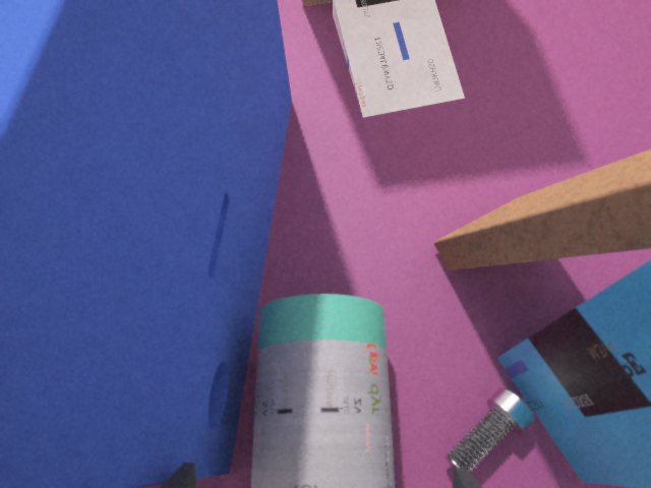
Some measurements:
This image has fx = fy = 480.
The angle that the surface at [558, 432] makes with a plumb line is 0°.
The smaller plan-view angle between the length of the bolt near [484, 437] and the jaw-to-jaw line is 41°.
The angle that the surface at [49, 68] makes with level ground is 90°.
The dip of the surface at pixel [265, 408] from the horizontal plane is 49°.
